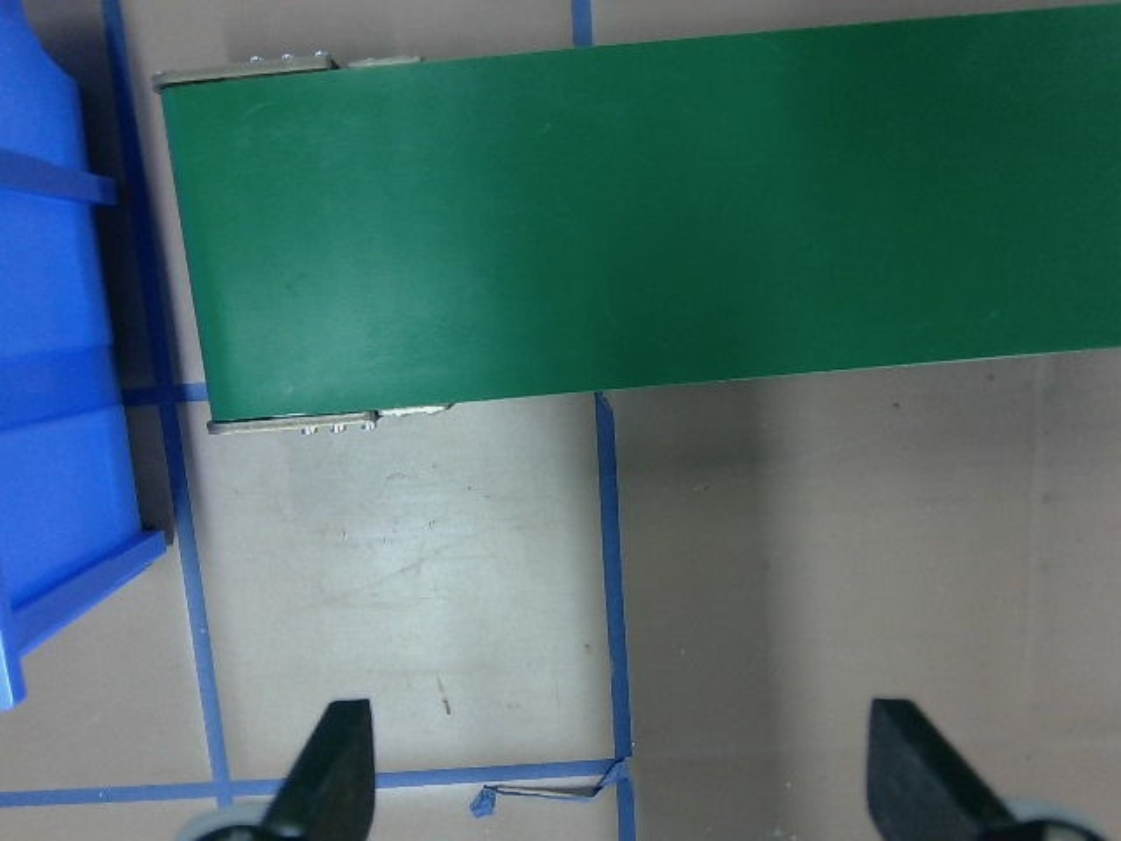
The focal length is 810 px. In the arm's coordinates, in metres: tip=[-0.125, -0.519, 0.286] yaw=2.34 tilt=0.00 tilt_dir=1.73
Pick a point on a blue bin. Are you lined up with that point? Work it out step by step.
Blue bin: at (72, 538)
Where the gripper would land: (589, 466)
Offset right in the picture ~ -0.249 m
Offset up in the picture ~ -0.018 m
Picture right, in the arm's axes = (cos(yaw), sin(yaw)) = (cos(2.34), sin(2.34)) = (-0.696, 0.718)
Picture up, in the arm's axes = (-sin(yaw), cos(yaw)) = (-0.718, -0.696)
Move = offset right * picture right + offset up * picture up = -0.249 * (-0.696, 0.718) + (-0.018) * (-0.718, -0.696) = (0.186, -0.166) m
Goal = tip + move = (-0.125, -0.519) + (0.186, -0.166) = (0.061, -0.685) m
Distance to move = sqrt(0.186**2 + (-0.166)**2) = 0.249 m
Lined up (within 0.02 m)? 0.249 >= 0.02, so no
